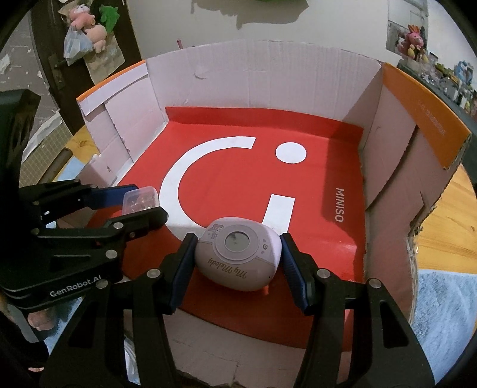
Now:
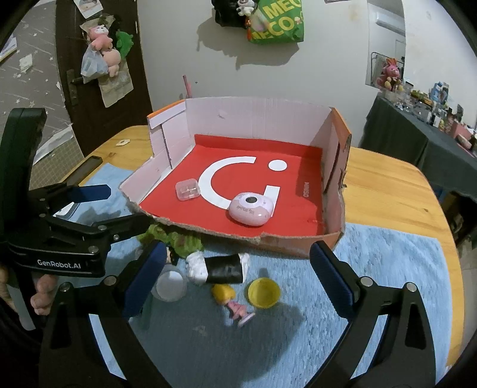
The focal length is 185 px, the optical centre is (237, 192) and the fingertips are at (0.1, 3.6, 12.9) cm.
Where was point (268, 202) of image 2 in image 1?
[273, 241]
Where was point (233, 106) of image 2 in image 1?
[217, 57]
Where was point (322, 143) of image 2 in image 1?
[364, 118]
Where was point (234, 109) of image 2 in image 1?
[219, 63]
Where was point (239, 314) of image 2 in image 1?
out of view
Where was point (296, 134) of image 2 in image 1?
[321, 101]
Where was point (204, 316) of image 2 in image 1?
out of view
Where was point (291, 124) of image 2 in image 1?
[313, 84]
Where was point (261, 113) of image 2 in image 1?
[263, 66]
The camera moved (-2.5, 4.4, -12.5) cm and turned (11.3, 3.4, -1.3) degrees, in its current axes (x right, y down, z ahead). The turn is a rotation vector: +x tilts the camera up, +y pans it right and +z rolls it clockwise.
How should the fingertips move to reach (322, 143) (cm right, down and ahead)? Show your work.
Same point in image 1: (364, 118)
Lens distortion: too large to triangulate
Depth ≈ 29.8 cm
Right of the camera ≈ 15.2 cm
Down from the camera ≈ -8.7 cm
From the fingertips = (right, down, depth) - fingertips = (15.2, -8.7, 29.8) - (0.1, 3.6, 12.9) = (15.1, -12.3, 16.9) cm
Between the fingers? no
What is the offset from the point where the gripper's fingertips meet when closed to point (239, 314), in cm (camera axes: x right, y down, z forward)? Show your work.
Same point in image 1: out of view, so can't triangulate
Depth ≈ 13.9 cm
Right of the camera ≈ 0.2 cm
Down from the camera ≈ 10.8 cm
From the fingertips = (right, down, depth) - fingertips = (0.2, 10.8, 13.9) - (0.1, 3.6, 12.9) = (0.1, 7.2, 1.0) cm
Between the fingers? no
